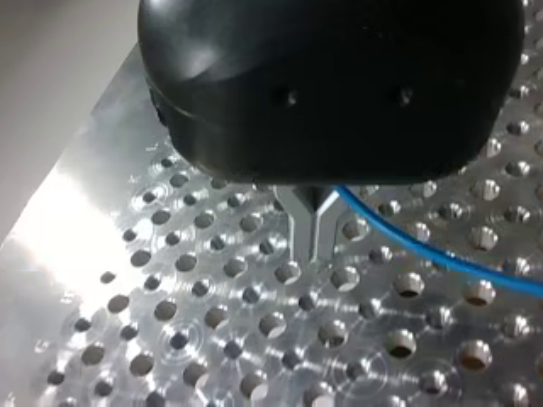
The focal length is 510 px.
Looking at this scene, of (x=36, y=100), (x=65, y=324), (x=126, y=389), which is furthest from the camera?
(x=36, y=100)

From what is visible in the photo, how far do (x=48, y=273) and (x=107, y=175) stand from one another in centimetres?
5.2

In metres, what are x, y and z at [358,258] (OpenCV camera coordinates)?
(0.029, 0.018, 0.171)

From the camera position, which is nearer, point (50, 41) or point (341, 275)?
point (341, 275)

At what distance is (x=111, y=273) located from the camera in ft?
0.645

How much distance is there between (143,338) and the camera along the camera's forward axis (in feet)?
0.572

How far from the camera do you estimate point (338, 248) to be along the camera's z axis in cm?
17.6

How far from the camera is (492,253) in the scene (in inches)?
6.29

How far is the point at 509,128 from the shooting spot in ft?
0.625

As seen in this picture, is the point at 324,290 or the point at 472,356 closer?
the point at 472,356

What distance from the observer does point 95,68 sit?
170.5 cm

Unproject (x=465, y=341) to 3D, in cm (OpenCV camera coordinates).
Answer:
(5.5, 3.9, 14.5)

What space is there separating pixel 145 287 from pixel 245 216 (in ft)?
0.149

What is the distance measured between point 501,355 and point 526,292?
0.021 metres

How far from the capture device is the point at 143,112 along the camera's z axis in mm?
259

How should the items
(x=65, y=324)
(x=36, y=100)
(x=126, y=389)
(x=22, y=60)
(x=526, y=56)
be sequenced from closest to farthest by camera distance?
(x=126, y=389) → (x=65, y=324) → (x=526, y=56) → (x=36, y=100) → (x=22, y=60)

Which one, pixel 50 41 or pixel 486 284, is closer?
pixel 486 284

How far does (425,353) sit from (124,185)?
5.68 inches

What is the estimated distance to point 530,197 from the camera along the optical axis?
0.553 feet

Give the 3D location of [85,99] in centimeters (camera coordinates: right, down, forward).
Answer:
(-57.4, -32.2, 160.6)

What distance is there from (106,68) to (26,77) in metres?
0.324

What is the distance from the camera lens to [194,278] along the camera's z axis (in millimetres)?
185

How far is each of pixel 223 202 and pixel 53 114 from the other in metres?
1.558
